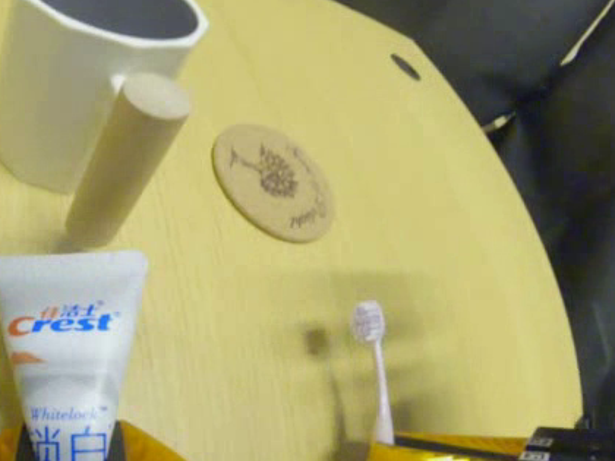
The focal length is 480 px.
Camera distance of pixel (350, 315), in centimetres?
About 27.6 centimetres
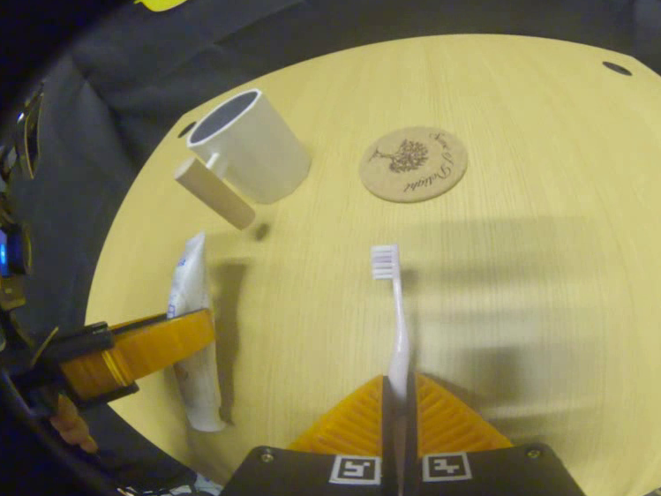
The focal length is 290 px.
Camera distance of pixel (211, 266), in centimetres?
About 28.4 centimetres
